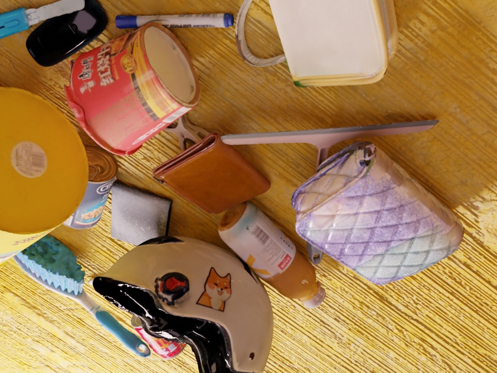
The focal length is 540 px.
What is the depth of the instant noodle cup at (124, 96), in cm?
63.9
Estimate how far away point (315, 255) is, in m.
0.690
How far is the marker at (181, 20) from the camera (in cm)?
63.7
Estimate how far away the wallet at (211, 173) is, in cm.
71.2
